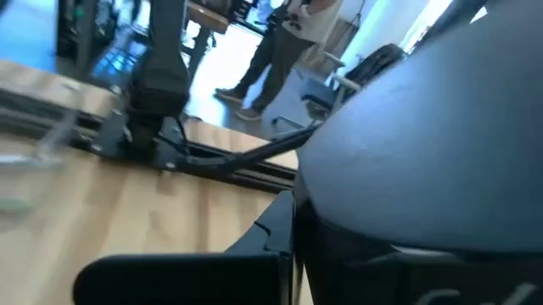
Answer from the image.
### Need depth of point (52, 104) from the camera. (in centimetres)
44.6 centimetres

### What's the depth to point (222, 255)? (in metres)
0.036 metres

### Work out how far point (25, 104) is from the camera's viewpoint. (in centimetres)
42.2 centimetres

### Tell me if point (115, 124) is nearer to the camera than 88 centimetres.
yes

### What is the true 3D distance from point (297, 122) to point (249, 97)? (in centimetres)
57.3 centimetres

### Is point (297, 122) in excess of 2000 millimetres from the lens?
yes

